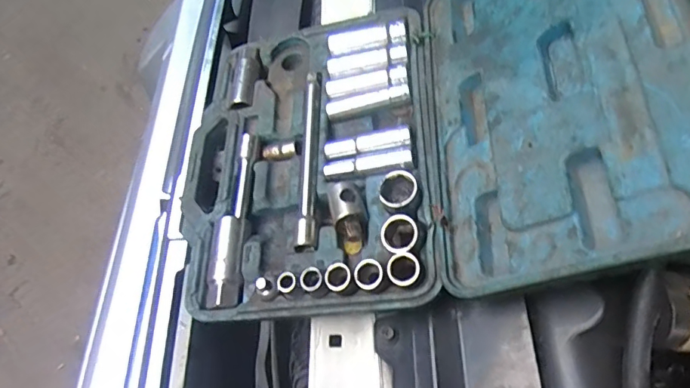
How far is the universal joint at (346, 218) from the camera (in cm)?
31.6
